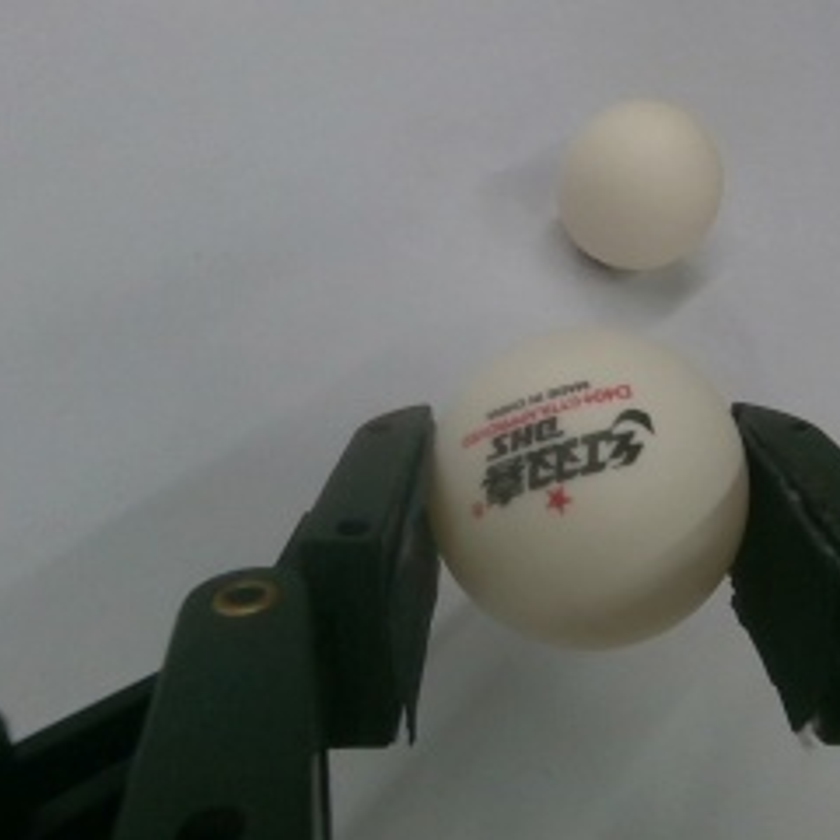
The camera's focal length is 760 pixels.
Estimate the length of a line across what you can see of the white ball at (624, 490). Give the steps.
Actual size ≈ 3.3 cm
Endpoints: (439, 490), (743, 490)
Apparent size = 743 - 439 = 304 px
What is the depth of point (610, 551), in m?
0.075
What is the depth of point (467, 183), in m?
0.204
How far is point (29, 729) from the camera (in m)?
0.116
